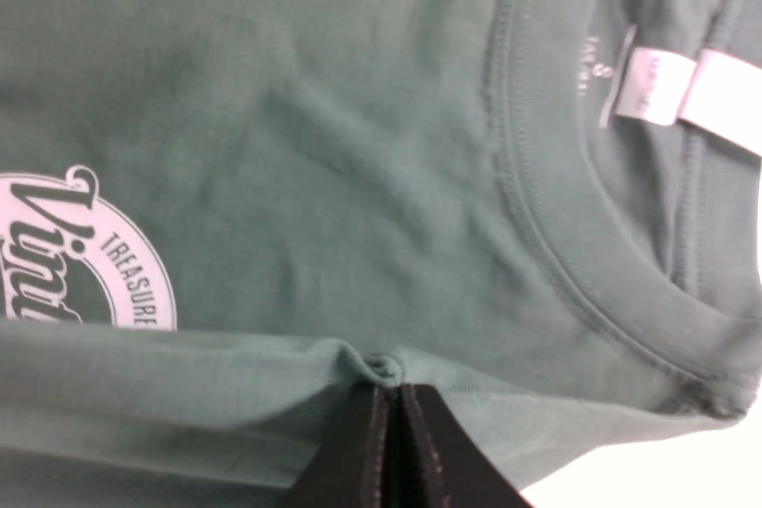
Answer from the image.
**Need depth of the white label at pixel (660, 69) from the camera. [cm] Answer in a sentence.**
The camera sees the white label at pixel (660, 69) at a depth of 19 centimetres.

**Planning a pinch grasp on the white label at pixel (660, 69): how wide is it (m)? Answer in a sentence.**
The real width of the white label at pixel (660, 69) is roughly 0.02 metres.

